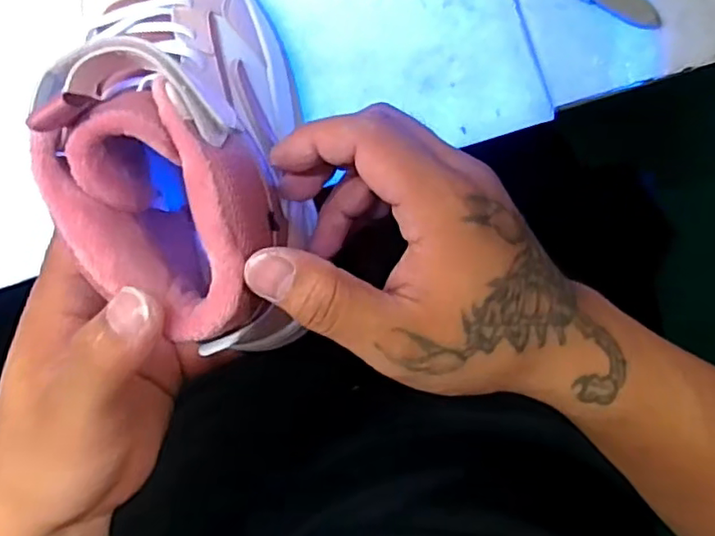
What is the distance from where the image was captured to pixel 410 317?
0.229m

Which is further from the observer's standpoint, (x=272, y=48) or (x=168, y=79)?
(x=272, y=48)

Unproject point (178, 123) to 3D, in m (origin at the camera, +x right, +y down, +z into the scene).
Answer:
(-0.063, -0.052, 0.221)

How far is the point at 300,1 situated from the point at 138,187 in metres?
0.165

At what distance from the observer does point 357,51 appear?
13.92 inches

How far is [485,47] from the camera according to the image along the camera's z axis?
13.84 inches

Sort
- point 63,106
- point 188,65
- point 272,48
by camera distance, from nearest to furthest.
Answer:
point 63,106 < point 188,65 < point 272,48

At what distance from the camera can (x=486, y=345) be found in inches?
9.27

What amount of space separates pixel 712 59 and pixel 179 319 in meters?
0.333

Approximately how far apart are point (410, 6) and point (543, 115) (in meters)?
0.103

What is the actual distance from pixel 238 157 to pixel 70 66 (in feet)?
0.226

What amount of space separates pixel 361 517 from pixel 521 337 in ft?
0.612

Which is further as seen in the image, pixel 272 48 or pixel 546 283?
pixel 272 48

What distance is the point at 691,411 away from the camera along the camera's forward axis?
26.3 cm

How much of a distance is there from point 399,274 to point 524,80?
0.582 feet

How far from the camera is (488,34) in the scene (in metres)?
0.351

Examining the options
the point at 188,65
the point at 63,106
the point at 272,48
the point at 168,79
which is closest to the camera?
the point at 63,106

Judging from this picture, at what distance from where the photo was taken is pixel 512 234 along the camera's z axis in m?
0.234

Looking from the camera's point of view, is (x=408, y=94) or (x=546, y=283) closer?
(x=546, y=283)

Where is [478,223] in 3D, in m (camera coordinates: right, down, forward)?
(0.045, -0.017, 0.224)

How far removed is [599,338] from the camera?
25.4 cm

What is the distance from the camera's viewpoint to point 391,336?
22.9 cm

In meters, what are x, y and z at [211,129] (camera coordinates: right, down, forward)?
(-0.054, -0.053, 0.231)
